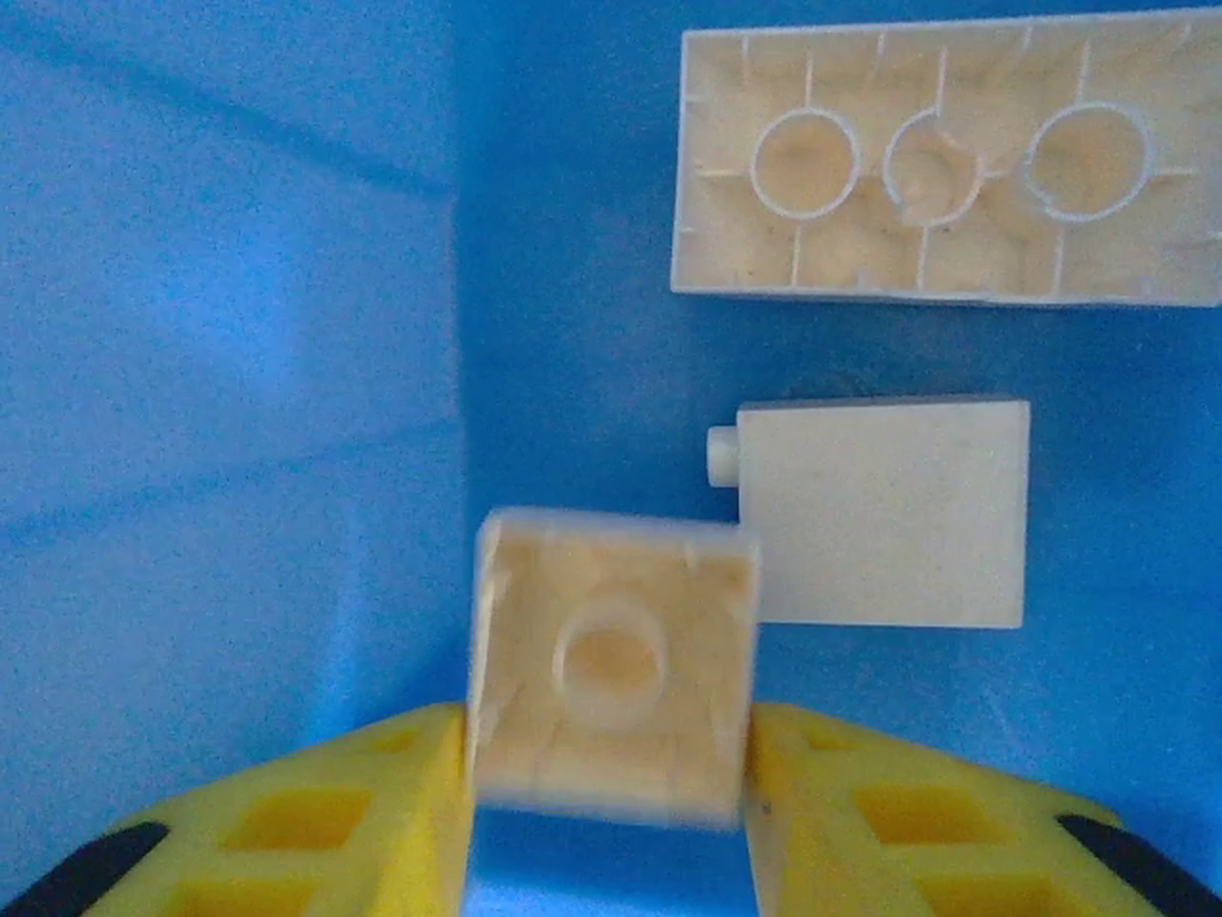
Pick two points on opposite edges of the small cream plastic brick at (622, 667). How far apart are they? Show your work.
Actual span ≈ 3.2 cm
Opposite edges: (473, 656), (751, 677)
Span in the image = √((751 - 473)² + (677 - 656)²) = 279 px
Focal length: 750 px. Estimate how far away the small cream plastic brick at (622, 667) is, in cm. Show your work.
Distance from the camera = focal length · actual span / span in the image = 750 · 3.2 / 279 = 8.6 cm
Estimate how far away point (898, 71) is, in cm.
9.0
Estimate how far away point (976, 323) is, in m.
0.111
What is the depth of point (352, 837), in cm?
6.1
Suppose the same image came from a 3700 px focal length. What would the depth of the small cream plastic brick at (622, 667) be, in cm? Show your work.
Distance from the camera = focal length · actual span / span in the image = 3700 · 3.2 / 279 = 42.4 cm
